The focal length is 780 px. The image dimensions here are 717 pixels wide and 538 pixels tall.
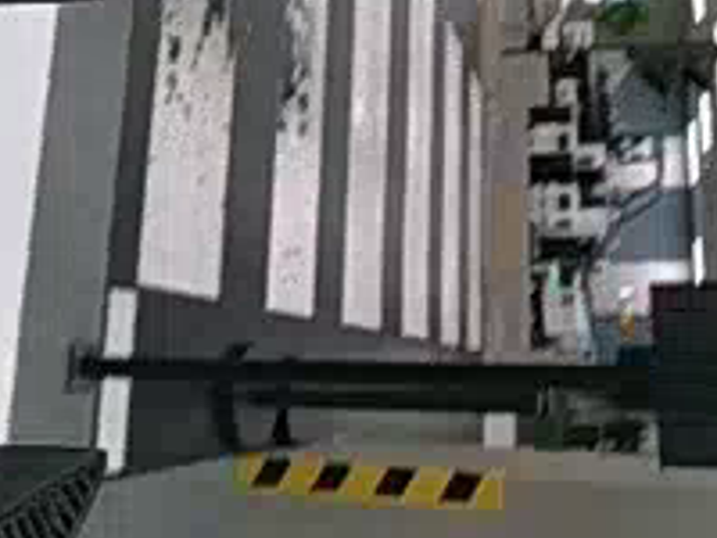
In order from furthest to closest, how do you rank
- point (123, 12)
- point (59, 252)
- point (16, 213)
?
1. point (123, 12)
2. point (59, 252)
3. point (16, 213)

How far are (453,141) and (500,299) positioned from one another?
1860 millimetres

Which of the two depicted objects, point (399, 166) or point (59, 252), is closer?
point (59, 252)

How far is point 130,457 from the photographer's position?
1861 millimetres

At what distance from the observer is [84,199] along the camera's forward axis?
1.71 meters

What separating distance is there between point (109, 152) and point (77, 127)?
0.12 m

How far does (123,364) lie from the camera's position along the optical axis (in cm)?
166.6

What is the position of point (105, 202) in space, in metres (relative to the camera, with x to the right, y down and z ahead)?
(-0.571, -0.153, 1.778)

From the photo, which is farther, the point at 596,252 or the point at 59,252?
the point at 596,252

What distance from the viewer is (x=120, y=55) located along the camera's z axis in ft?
5.98

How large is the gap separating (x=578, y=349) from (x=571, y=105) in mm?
2476

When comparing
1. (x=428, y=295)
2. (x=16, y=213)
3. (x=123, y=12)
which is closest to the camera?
(x=16, y=213)

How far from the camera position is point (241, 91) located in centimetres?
241.2

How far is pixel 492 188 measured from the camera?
6.83 metres

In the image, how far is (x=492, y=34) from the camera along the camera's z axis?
6.40 meters

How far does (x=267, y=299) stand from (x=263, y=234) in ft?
0.69

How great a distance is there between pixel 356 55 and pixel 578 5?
17.478 feet

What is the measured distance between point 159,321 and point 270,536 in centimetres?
75.0

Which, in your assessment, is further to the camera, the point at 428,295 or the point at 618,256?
the point at 618,256

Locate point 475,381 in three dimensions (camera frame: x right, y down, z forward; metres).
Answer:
(0.209, 0.199, 1.397)

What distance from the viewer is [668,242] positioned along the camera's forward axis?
7.80 m

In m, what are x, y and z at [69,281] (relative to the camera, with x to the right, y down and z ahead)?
(-0.604, 0.024, 1.659)

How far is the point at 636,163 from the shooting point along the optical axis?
7.92 meters
